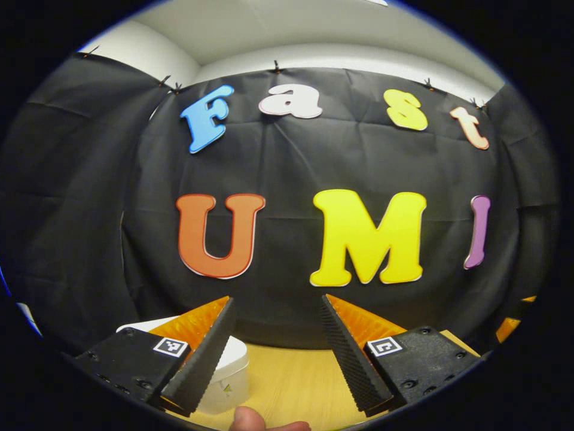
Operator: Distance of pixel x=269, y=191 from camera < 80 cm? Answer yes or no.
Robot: yes
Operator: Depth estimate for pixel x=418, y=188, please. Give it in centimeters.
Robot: 47.7 cm
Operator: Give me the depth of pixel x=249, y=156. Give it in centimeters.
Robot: 58.9 cm
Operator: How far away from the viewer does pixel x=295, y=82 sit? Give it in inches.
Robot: 24.2 in
